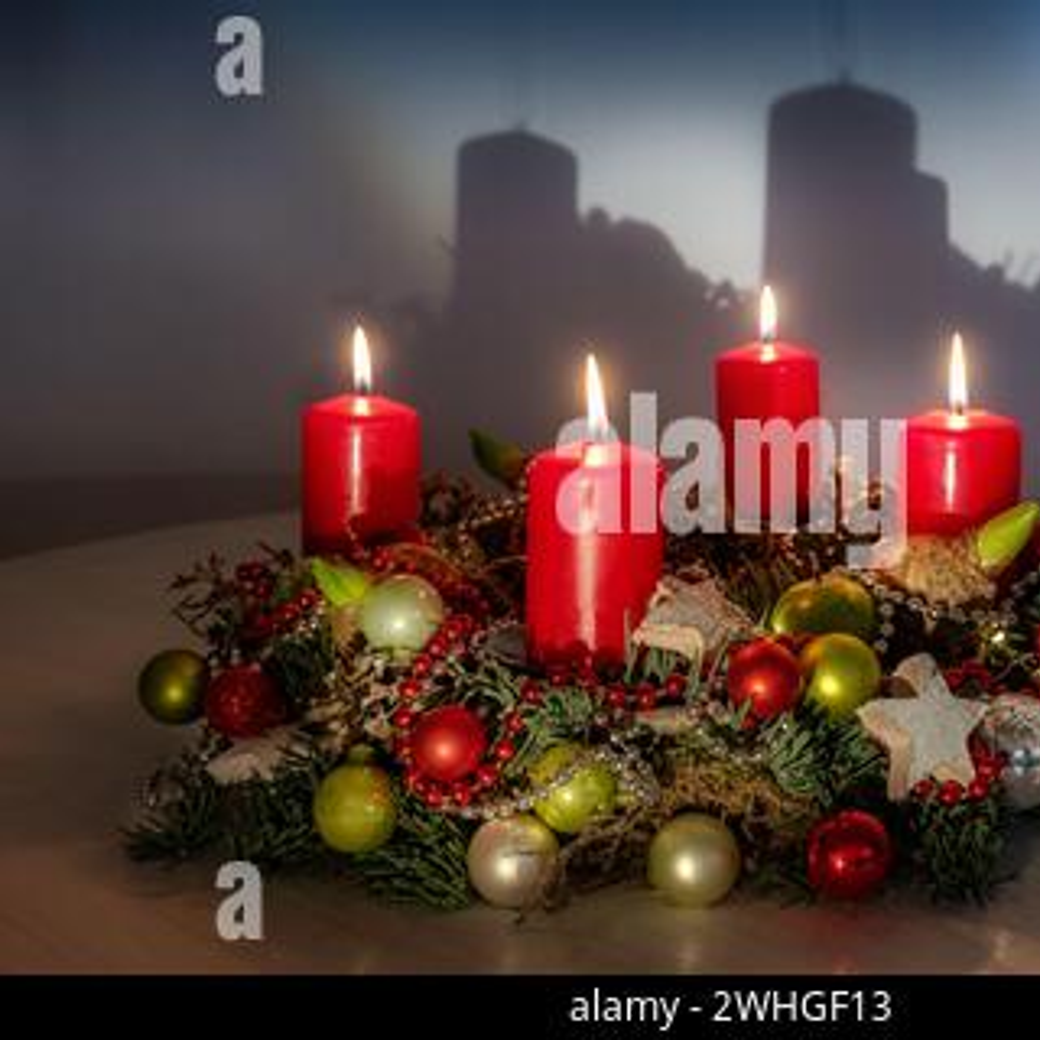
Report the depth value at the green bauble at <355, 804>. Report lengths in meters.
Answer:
~1.380 m.
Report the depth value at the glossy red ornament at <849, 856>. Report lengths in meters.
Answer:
~1.358 m.
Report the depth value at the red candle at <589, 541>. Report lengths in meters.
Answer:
~1.434 m.
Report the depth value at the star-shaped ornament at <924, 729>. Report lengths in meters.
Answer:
~1.403 m.
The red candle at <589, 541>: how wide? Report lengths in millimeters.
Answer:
~55 mm.
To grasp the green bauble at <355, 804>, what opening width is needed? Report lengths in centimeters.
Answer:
~3.0 cm.
